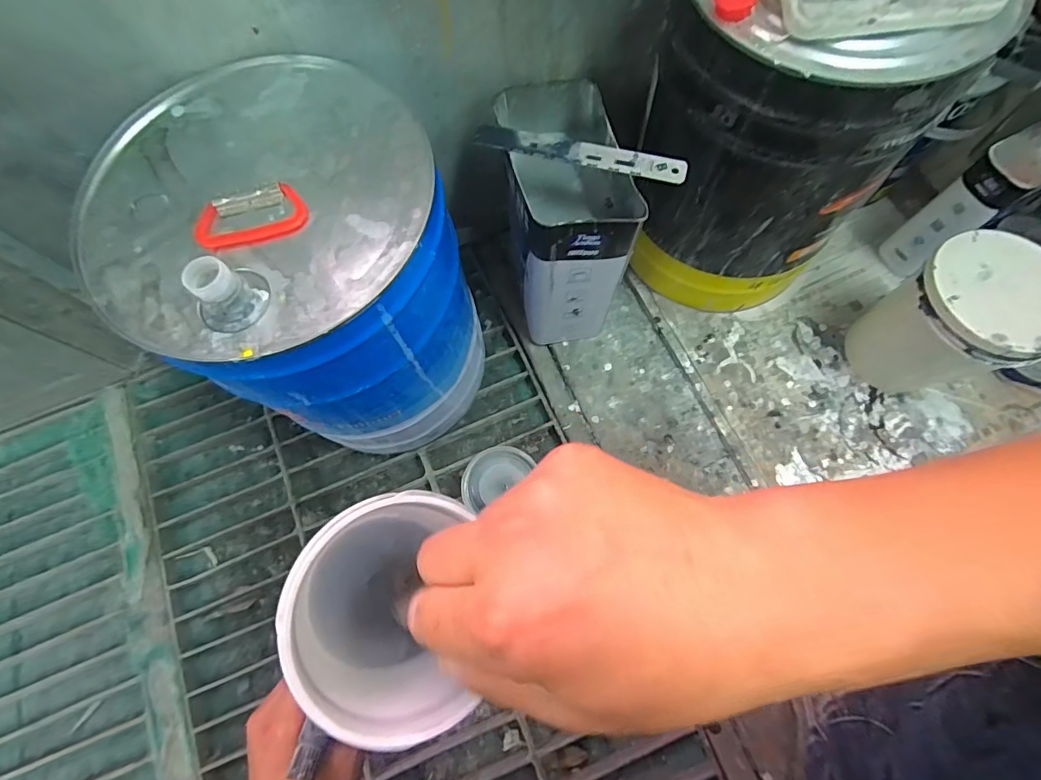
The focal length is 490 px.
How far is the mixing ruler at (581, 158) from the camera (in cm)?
46.9
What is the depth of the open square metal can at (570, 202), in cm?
60.9
